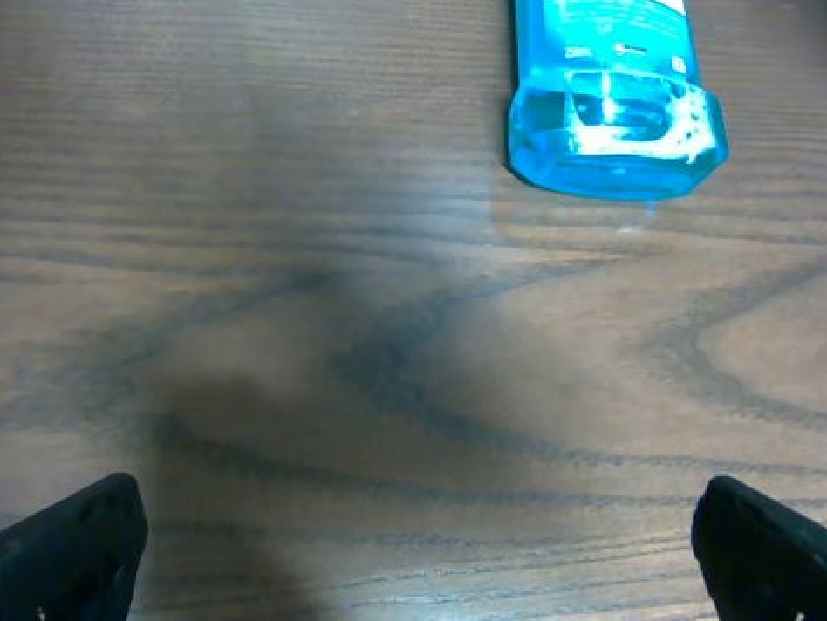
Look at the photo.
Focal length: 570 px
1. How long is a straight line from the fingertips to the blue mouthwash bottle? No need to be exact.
Roughly 16 cm.
